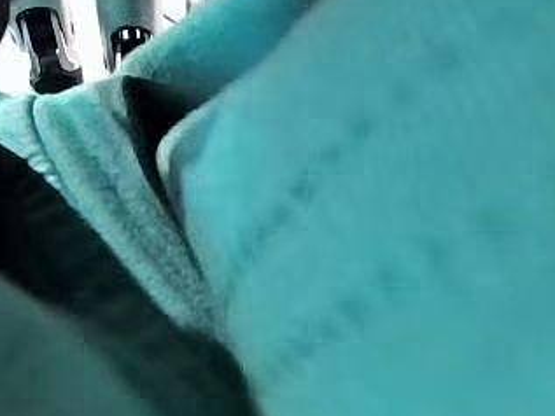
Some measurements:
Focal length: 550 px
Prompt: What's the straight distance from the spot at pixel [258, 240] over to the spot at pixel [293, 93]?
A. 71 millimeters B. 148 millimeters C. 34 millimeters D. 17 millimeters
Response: D

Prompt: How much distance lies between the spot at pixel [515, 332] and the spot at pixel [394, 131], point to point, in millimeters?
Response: 19 millimeters.

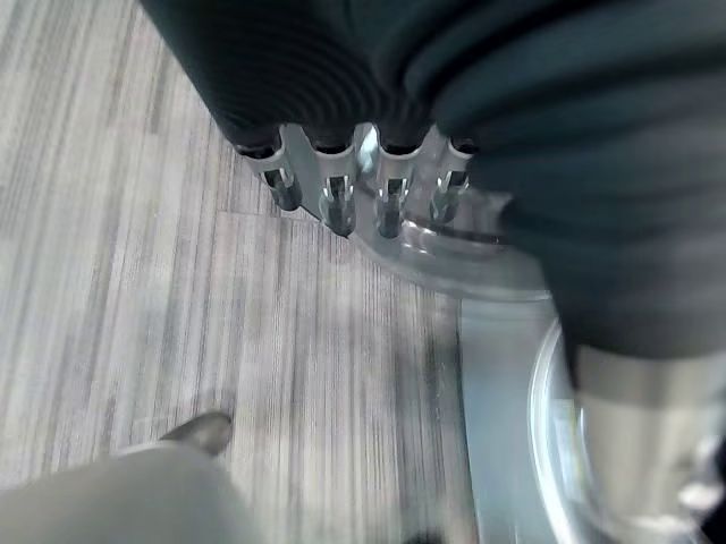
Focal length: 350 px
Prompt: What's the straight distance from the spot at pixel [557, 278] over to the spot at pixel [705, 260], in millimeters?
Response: 22 millimeters.

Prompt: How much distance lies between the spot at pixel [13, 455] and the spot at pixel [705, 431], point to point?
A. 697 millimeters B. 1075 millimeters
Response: A

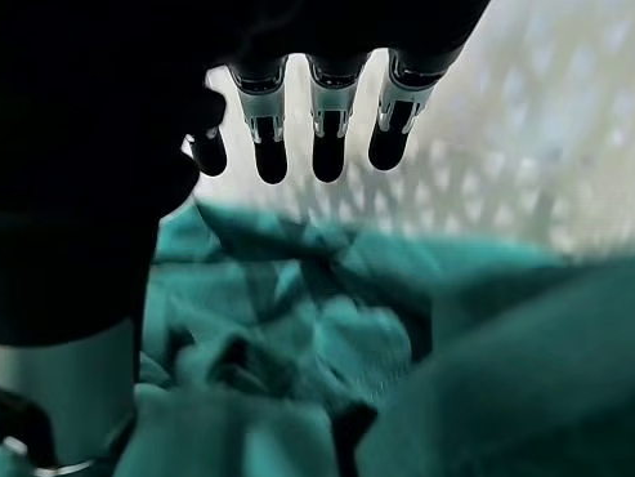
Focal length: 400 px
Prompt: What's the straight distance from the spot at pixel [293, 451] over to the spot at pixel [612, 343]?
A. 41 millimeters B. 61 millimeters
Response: B

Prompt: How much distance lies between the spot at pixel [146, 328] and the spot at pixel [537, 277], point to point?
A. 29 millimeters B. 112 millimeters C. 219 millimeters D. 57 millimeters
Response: B

